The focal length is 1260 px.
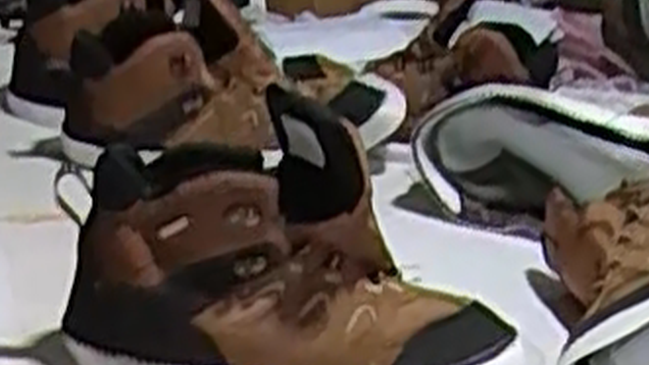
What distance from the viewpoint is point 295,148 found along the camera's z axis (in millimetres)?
684

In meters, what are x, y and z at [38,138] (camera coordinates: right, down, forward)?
(-0.264, -0.041, 1.151)

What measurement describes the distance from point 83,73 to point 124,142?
7.0 centimetres

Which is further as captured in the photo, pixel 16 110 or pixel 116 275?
pixel 16 110

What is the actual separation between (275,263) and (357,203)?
0.058 m

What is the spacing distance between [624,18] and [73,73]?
2.219 ft

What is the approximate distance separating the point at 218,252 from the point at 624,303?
24.2 centimetres

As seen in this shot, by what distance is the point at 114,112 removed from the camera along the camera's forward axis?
1.059 m

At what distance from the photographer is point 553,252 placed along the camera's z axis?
91.1 centimetres

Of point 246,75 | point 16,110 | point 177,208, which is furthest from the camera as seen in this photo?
point 16,110

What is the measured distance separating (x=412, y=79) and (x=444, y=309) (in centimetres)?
41.4

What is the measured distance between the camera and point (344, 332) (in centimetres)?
72.7

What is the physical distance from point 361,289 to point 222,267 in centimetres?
8.4

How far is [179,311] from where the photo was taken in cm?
73.6

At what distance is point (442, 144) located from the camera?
3.440 ft

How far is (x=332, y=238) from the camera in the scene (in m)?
0.718

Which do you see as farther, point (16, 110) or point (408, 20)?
point (408, 20)

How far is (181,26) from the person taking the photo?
1.053 m

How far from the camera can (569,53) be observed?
1.567 metres

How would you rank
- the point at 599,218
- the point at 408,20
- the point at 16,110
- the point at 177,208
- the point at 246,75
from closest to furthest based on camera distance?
1. the point at 177,208
2. the point at 599,218
3. the point at 246,75
4. the point at 16,110
5. the point at 408,20

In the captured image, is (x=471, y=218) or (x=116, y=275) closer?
(x=116, y=275)

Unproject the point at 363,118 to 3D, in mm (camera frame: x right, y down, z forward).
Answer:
(34, -56, 1105)

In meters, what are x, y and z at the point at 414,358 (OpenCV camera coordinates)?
(0.052, 0.102, 0.735)
